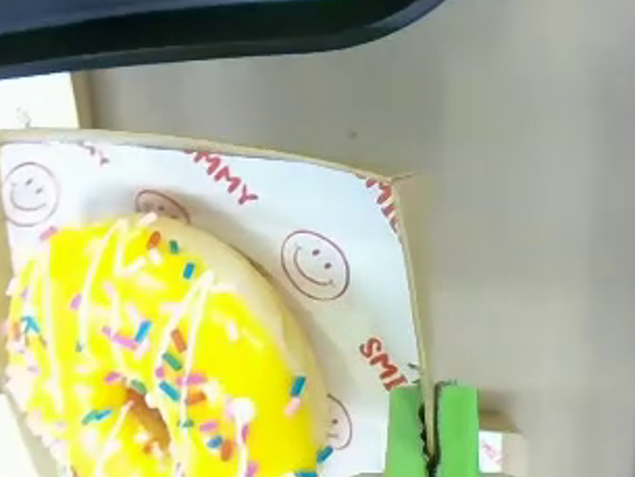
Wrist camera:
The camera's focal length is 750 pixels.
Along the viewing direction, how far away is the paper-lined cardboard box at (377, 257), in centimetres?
Estimated at 14.4 centimeters.
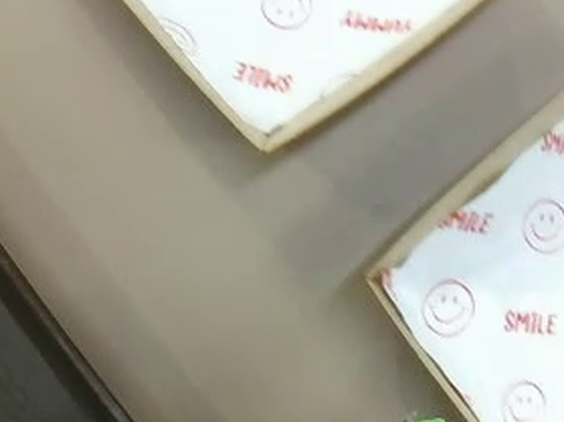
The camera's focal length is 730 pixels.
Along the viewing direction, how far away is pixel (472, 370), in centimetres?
Estimated at 22.9 centimeters.
